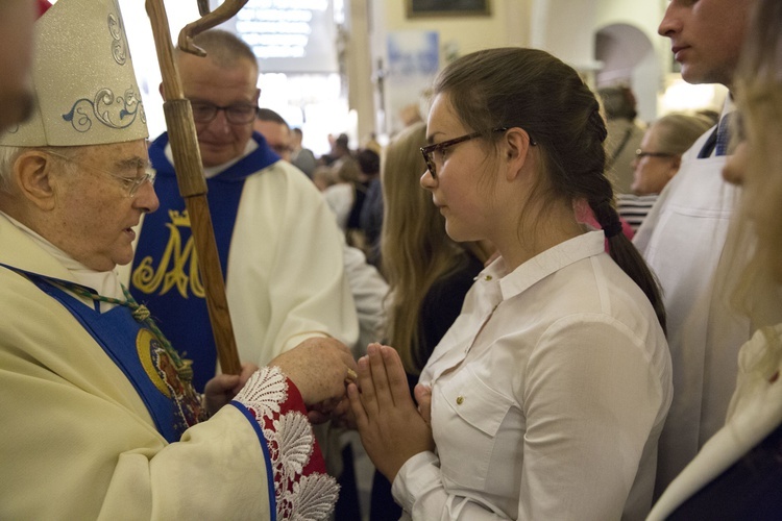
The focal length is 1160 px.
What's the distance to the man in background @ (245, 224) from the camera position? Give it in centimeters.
Approximately 177.2 centimeters.
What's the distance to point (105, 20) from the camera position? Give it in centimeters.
Approximately 139.2 centimeters.
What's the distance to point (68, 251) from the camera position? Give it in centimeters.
Approximately 132.5 centimeters.
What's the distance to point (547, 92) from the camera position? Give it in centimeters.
Approximately 130.0 centimeters.
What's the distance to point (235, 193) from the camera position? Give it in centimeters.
Approximately 179.7 centimeters.
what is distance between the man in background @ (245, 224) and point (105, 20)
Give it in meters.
It's about 0.462 meters.
